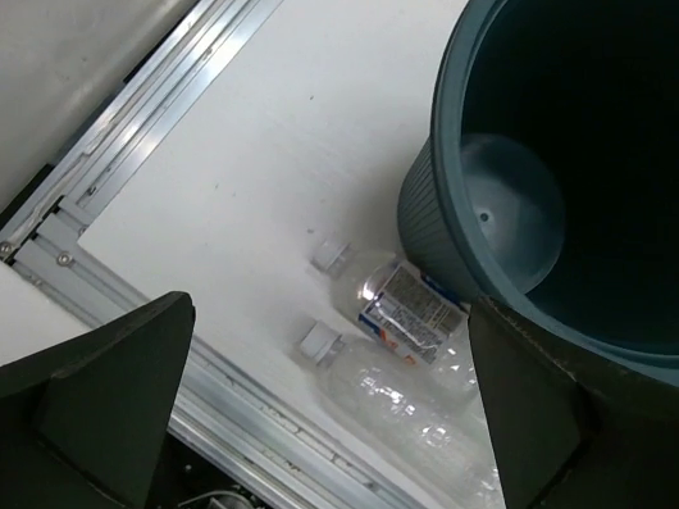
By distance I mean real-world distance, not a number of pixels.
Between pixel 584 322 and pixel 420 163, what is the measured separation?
15.8 cm

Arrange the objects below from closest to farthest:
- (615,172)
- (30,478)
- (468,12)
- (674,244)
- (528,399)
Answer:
(30,478) → (528,399) → (468,12) → (674,244) → (615,172)

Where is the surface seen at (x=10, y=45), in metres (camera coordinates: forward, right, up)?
(0.348, -0.229, 0.145)

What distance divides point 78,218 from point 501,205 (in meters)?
0.39

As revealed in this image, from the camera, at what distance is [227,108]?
1.509 feet

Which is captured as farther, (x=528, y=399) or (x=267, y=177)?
(x=267, y=177)

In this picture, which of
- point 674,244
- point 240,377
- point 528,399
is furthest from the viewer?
point 240,377

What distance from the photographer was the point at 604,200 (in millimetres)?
414

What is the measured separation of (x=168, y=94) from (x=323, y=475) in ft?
1.22

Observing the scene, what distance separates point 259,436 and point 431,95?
1.149 ft

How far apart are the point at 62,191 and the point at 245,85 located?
7.51 inches

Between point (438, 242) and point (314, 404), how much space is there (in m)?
0.21

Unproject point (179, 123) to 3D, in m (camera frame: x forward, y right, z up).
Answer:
(0.456, -0.145, 0.119)

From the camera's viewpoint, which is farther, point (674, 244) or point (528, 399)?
point (674, 244)

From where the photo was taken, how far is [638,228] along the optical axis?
37.0cm

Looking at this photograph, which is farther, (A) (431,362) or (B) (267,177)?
(B) (267,177)

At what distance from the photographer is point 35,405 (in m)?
0.08

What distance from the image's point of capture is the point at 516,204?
471 millimetres

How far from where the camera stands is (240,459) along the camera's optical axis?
1.439 ft

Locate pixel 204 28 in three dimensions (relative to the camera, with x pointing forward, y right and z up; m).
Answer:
(0.471, -0.127, 0.213)

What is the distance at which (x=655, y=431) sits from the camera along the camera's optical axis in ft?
0.20

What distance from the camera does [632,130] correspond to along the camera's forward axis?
35.9cm

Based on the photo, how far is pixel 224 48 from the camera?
1.538 ft
